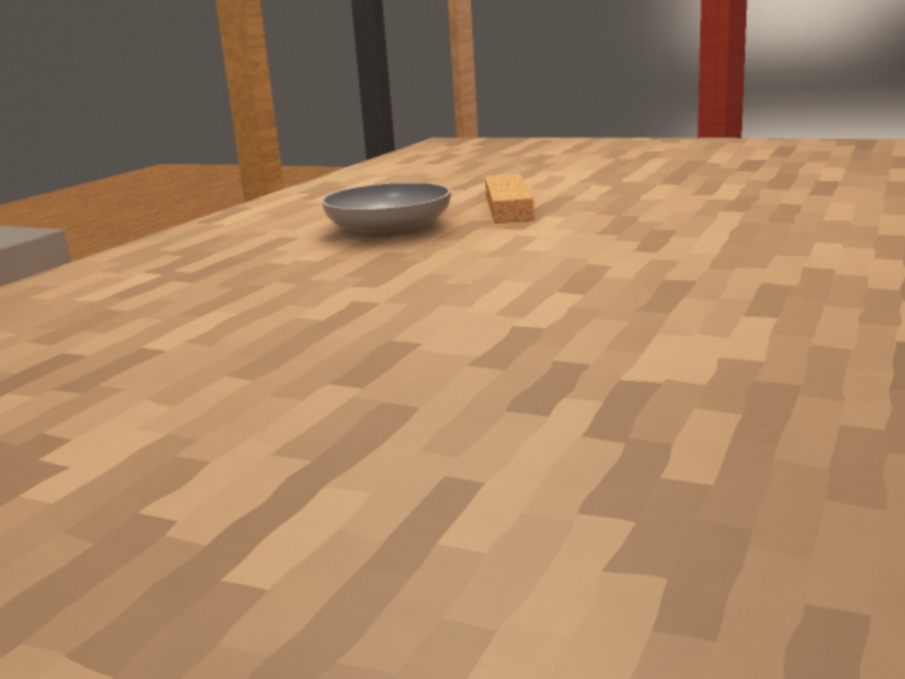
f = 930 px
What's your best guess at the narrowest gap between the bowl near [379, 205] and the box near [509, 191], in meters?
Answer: 0.037
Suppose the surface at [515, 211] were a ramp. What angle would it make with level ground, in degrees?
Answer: 90
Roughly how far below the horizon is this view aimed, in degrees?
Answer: 20
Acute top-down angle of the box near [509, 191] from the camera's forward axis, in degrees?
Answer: 0
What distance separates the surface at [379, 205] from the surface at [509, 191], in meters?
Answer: 0.119
